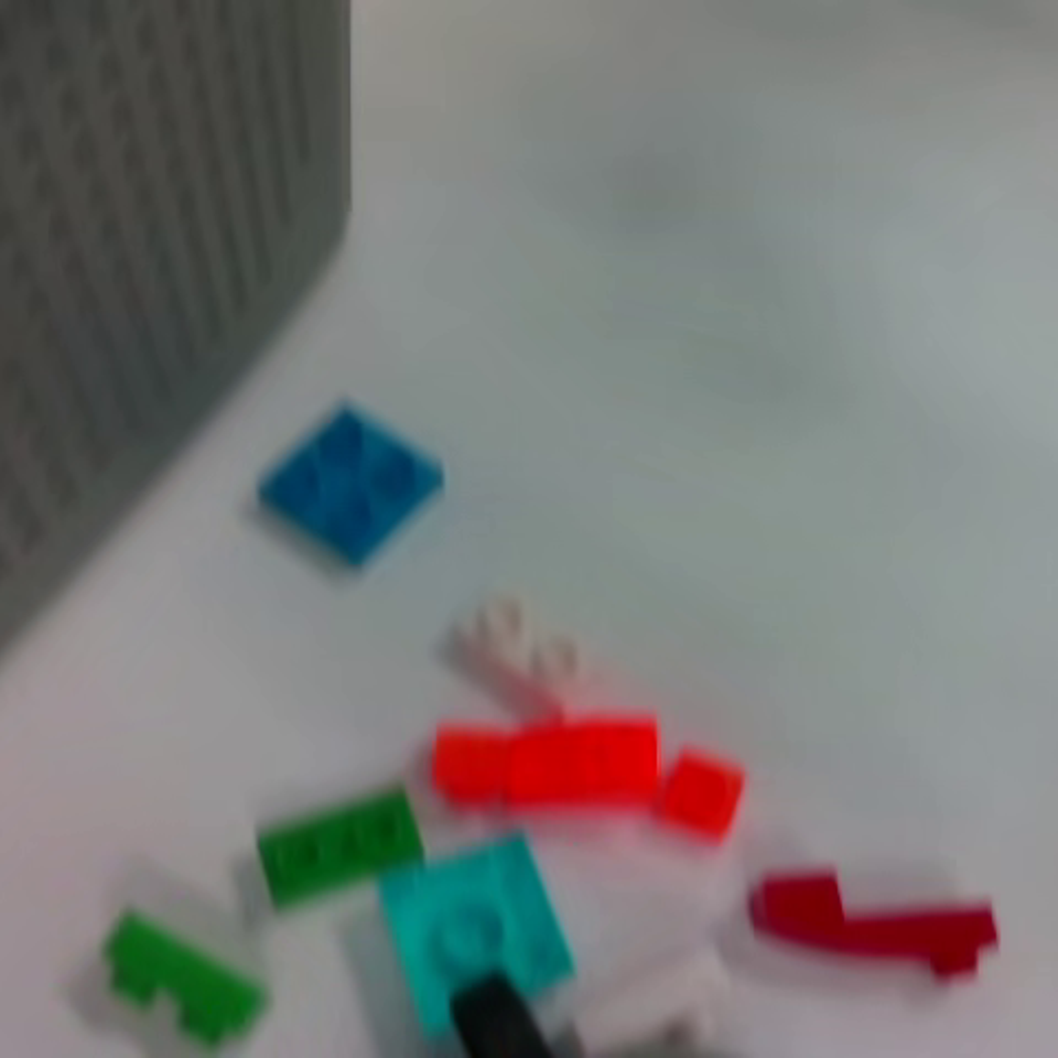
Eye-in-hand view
(1) I'm wondering whether the blue block at <355, 479> is less wide than 0.52 inches.
Solution: Nope
(2) depth from camera for the blue block at <355, 479>
Solution: 12 inches
(3) The red block at <704, 792> to the blue block at <355, 479>, how far?
Solution: 4 inches
